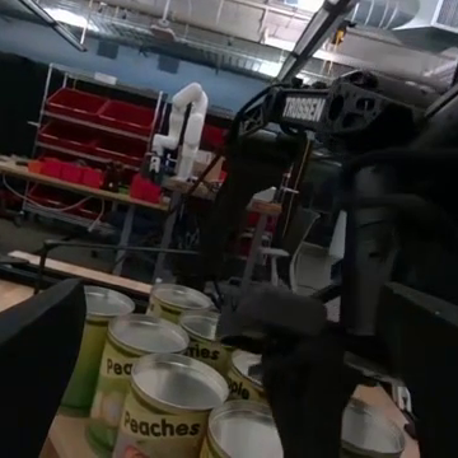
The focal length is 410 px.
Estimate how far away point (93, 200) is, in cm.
369.7
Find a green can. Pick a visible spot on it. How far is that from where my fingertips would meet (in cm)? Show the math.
Where the fingertips would meet: pixel (242, 305), depth ≈ 11.0 cm
Green can: pixel (108, 304), depth ≈ 37.9 cm
Ahead = object depth − fingertip depth = 37.9 − 11.0 = 26.9 cm
Right of the fingertips ≈ -9.7 cm
Down from the fingertips ≈ 4.7 cm
Distance = √(ahead² + right² + down²) = √(26.9² + (-9.7)² + 4.7²) = 29.0 cm
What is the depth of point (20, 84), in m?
4.427
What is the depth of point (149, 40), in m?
4.970
